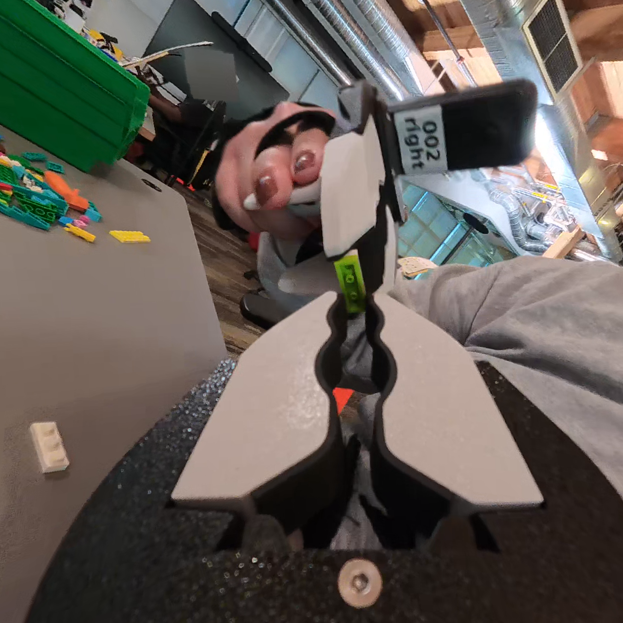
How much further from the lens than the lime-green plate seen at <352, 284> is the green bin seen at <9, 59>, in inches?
Around 12.5 inches, I think.
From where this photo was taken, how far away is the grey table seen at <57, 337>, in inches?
9.2 inches.
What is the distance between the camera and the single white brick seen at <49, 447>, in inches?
6.6 inches.
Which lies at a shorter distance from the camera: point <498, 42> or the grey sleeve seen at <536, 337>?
The grey sleeve seen at <536, 337>, by the look of it.
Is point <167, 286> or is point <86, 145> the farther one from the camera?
That would be point <86, 145>.
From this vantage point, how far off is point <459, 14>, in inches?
That's 153.6 inches.
